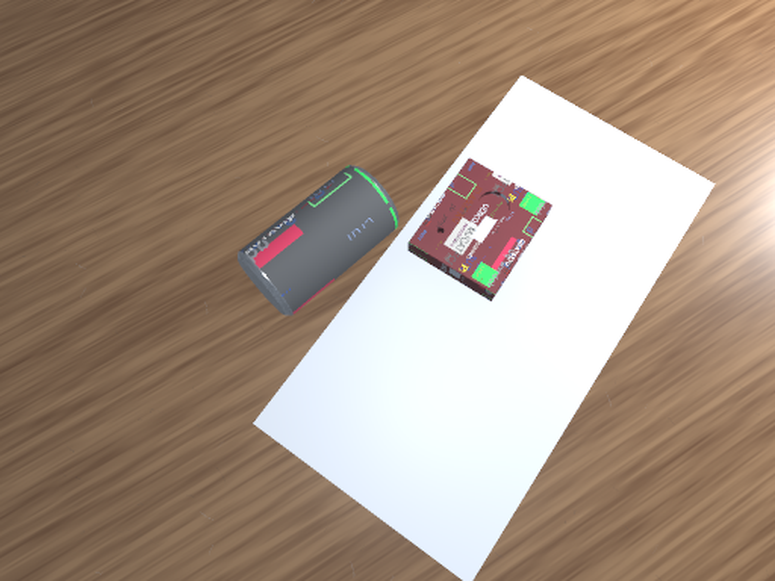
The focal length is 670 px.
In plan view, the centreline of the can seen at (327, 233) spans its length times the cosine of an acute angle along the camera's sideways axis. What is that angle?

43 deg

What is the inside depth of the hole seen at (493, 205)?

0.5 cm

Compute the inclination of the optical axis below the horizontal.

70 deg

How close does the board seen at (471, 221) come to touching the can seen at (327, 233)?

1.5 cm

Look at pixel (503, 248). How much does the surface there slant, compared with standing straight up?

90 deg

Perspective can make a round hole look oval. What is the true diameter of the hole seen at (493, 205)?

2.7 cm

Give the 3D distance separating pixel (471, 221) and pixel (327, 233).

13.0 cm

